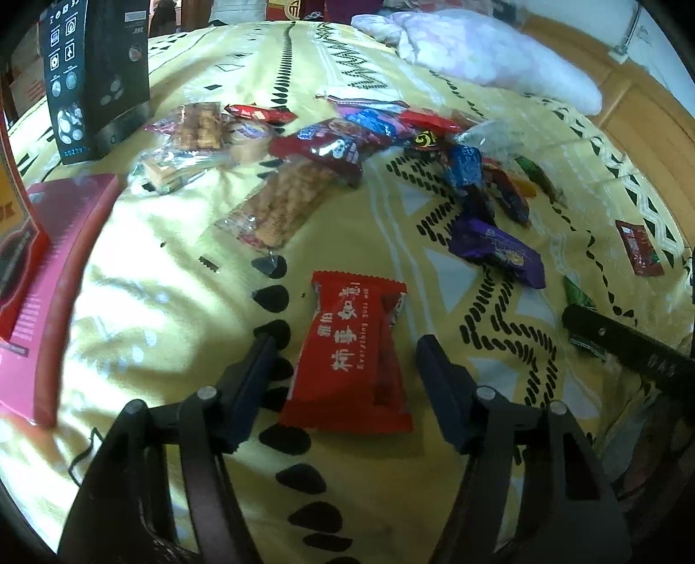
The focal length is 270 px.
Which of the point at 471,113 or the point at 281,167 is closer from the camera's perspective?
the point at 281,167

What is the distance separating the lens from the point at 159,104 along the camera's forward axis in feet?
0.678

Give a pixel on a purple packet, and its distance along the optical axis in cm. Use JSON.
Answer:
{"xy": [498, 252], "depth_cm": 15.0}

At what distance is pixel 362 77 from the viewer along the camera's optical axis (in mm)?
349

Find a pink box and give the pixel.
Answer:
(57, 269)

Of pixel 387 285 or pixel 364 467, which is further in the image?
pixel 387 285

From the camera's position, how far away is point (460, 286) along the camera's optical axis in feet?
0.471

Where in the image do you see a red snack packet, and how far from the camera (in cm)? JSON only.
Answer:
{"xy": [354, 360], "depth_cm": 9.4}

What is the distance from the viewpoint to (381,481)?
0.078 metres

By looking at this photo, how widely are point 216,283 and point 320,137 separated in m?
0.122

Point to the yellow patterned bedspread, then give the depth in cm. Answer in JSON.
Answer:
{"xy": [174, 313], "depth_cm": 10.7}

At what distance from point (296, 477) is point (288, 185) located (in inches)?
5.80

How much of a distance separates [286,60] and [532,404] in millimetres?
548

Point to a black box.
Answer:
(94, 74)

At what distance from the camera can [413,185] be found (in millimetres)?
194

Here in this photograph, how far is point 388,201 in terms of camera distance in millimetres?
176

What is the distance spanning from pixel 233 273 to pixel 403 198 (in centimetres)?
12.6

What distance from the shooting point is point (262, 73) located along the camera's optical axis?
0.942ft

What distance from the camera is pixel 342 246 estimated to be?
0.147 meters

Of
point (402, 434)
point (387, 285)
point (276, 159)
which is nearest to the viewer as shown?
point (402, 434)

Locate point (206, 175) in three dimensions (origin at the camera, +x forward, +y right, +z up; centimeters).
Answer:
(15.6, -9.3, 6.8)

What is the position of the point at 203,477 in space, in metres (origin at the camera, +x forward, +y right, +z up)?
(0.039, -0.030, -0.044)
